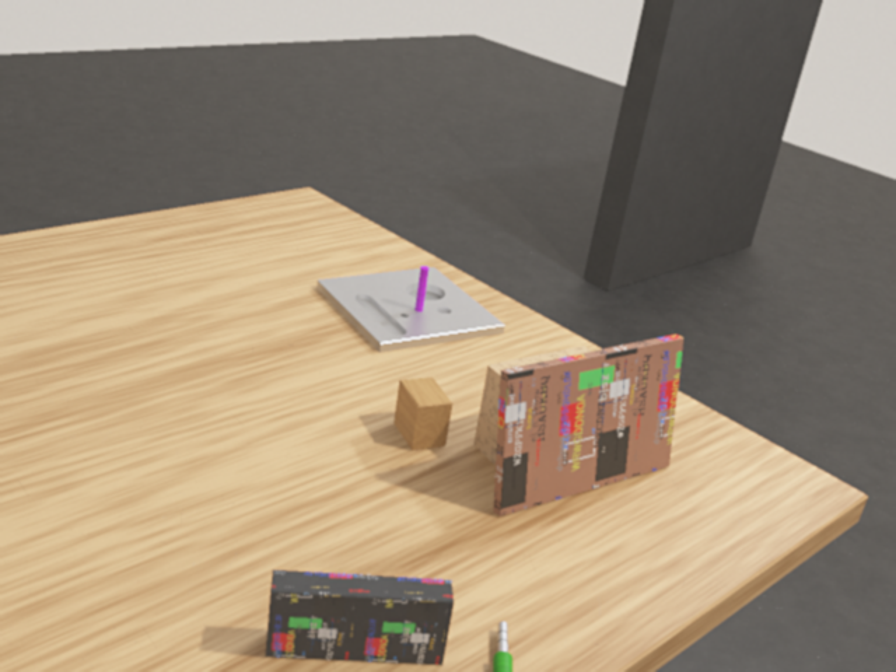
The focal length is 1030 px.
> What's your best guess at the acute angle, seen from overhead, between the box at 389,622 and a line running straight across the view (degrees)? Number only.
4
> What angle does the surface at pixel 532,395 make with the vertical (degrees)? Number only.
11
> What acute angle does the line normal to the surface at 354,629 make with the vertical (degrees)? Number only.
90
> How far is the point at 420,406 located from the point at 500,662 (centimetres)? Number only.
24.7
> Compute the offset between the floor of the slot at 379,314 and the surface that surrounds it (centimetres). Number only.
0.5
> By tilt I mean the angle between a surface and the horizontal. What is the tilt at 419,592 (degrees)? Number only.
2
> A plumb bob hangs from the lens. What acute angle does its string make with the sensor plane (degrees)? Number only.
27
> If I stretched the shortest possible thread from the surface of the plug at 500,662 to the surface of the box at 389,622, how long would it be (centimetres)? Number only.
3.1
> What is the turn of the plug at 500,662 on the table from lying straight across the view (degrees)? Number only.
88
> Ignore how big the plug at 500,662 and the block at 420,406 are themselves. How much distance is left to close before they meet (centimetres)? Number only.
20.7
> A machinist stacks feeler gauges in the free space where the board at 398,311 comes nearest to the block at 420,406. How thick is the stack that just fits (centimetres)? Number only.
12.1
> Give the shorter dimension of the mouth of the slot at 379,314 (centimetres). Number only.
1.9
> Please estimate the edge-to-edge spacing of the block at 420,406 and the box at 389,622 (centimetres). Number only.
21.4
